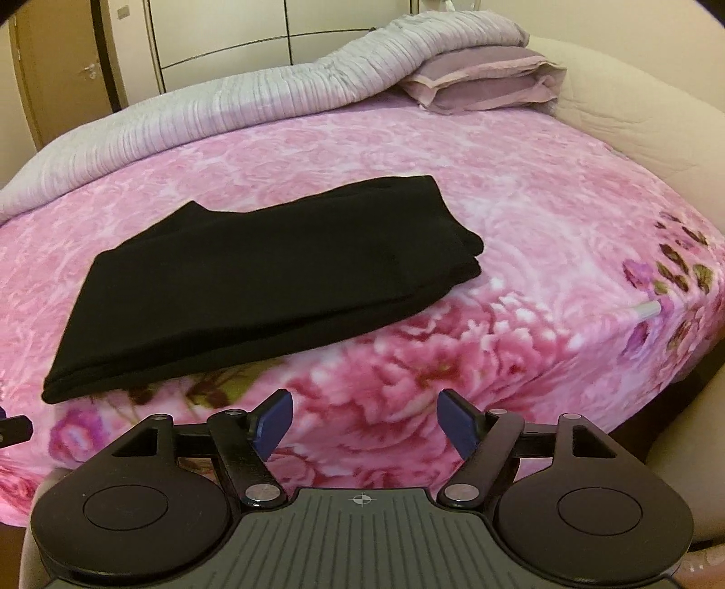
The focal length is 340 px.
Operator: Tell me the distance from the camera to the mauve pillow near 485,82. Say it as you would aloud.
Robot: Seventy-four centimetres.
Operator: Point 553,307 and the mauve pillow near 485,82: distance? Say it as you would aloud.
Robot: Eighty-two centimetres.
Operator: Guess how far point 408,102 is from the lens. Say it as you would aloud.
Robot: Eighty-three centimetres.
Operator: Find the depth of point 213,104. Say it as you would aloud.
Robot: Sixty-seven centimetres.
Operator: Point 553,307 is how far from the camera? Say it as you would aloud.
Robot: Twenty-eight centimetres.
Operator: Depth comparison between point 378,335 and point 269,541: which is farther?
Robot: Point 378,335.
